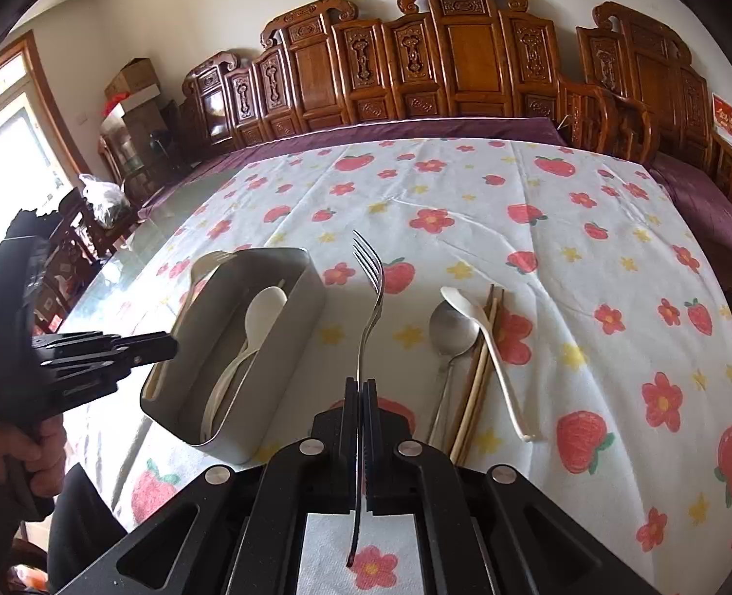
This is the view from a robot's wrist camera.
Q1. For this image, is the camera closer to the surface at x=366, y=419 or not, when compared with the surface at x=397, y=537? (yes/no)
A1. Yes.

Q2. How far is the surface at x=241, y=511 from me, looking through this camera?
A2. 2.4 inches.

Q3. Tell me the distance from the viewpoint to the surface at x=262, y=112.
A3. 50.9 inches.

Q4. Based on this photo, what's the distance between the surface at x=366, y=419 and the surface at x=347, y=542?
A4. 5.5 inches.

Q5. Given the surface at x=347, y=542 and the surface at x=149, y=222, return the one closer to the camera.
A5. The surface at x=347, y=542.

